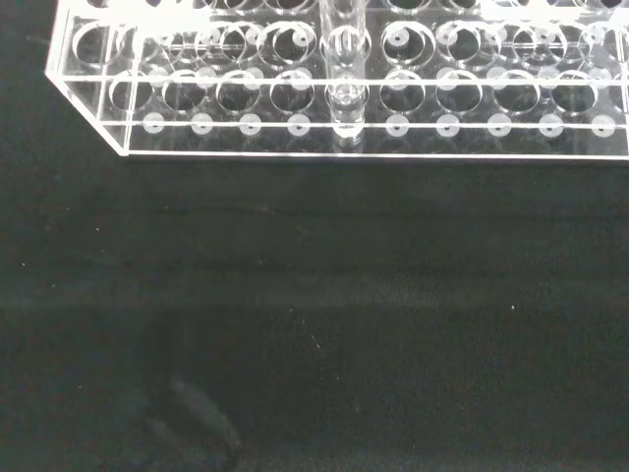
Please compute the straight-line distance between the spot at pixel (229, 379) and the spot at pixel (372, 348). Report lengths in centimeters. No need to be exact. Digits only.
6
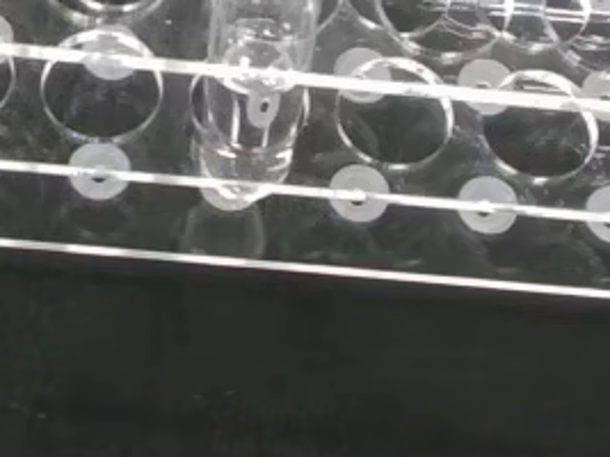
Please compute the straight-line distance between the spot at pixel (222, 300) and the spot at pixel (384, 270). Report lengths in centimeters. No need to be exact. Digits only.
3
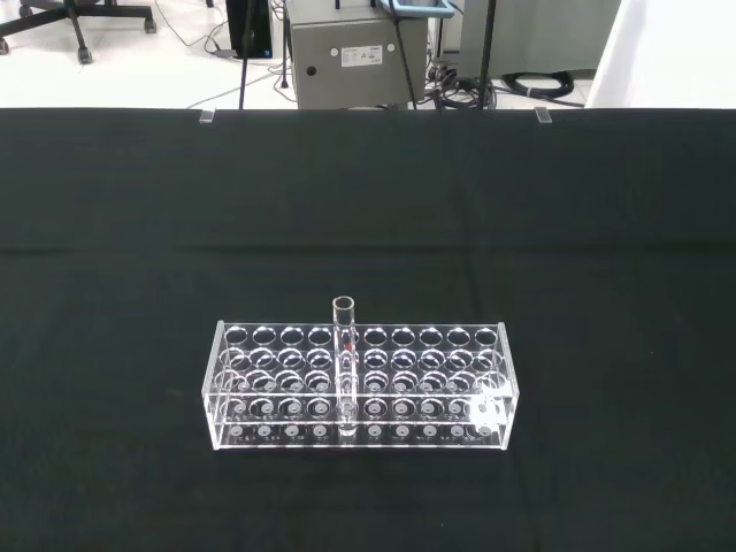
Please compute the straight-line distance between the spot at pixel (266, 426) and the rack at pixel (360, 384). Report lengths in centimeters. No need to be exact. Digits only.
9
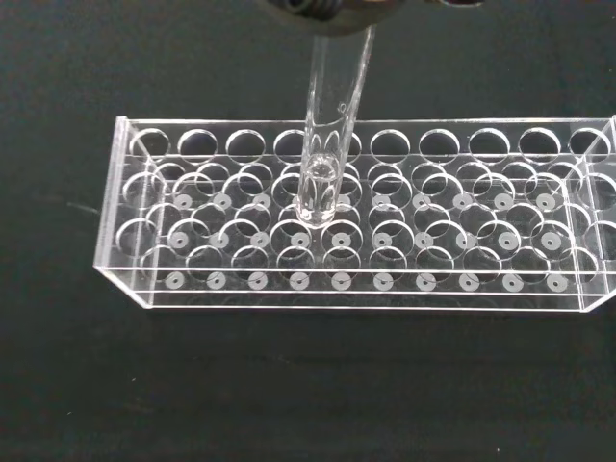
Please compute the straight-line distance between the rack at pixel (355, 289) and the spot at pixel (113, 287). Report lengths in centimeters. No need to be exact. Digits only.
14
